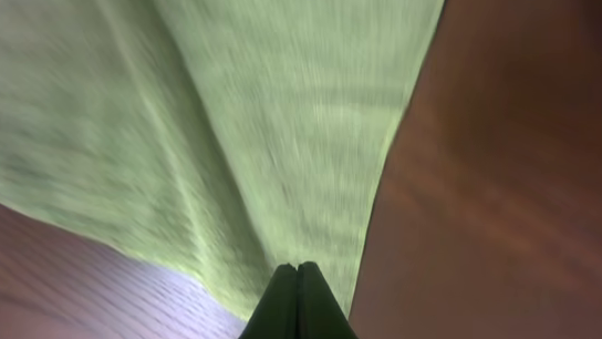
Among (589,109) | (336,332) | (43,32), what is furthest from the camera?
(43,32)

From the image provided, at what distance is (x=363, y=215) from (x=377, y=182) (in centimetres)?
2.2

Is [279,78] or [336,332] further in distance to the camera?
[279,78]

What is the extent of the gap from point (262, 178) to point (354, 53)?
0.303 ft

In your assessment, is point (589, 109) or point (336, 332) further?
point (589, 109)

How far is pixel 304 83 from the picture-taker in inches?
8.36

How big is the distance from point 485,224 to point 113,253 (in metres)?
0.238

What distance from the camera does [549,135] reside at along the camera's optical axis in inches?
7.84

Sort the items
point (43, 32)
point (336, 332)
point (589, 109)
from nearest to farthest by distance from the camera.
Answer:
point (336, 332) → point (589, 109) → point (43, 32)

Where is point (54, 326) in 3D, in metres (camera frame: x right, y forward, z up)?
(-0.179, 0.257, -0.114)

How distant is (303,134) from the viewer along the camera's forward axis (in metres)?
0.216

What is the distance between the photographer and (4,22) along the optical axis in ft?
0.763

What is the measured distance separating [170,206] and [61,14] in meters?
0.145

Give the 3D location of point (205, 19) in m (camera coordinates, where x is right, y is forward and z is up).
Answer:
(-0.059, 0.215, 0.092)

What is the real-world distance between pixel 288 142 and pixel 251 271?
0.086 meters

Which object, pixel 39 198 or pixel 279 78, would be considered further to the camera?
pixel 39 198

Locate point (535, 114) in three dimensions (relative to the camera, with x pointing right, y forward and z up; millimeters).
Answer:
(129, 199, 30)

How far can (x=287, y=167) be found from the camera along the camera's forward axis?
219mm

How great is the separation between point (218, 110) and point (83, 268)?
149 mm

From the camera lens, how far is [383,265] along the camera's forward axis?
0.220 metres

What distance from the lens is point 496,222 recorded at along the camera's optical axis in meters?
0.208

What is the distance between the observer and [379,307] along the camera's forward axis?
223 millimetres

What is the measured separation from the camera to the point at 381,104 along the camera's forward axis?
20.8 centimetres
